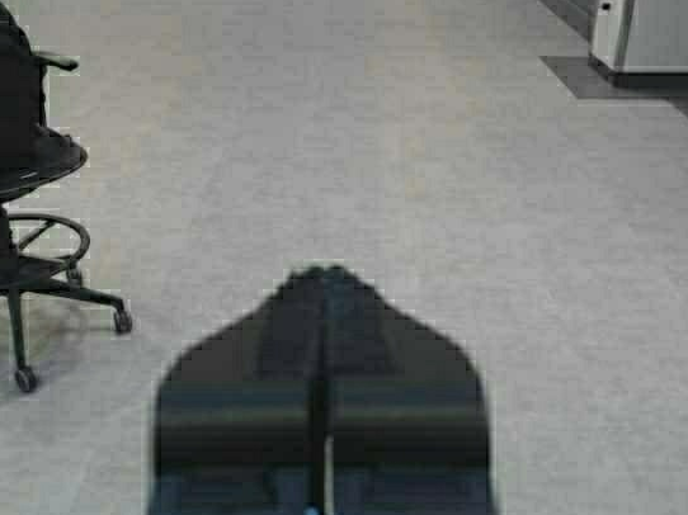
How far does the camera sit from the spot at x=26, y=341? 2.28 metres.
I need the depth offset of the spot at x=366, y=14 relative to the spot at x=617, y=116, please. 1.90 metres.
Do you think the spot at x=230, y=55 or the spot at x=105, y=173 is closer to the camera? The spot at x=105, y=173.
Please verify whether the lens is less than 7 metres from the spot at x=212, y=178. Yes.
I need to know: is the spot at x=45, y=289 over 3 metres from the camera? No.
Next, the distance between the spot at x=105, y=173 and the spot at x=212, y=178. 0.43 metres.
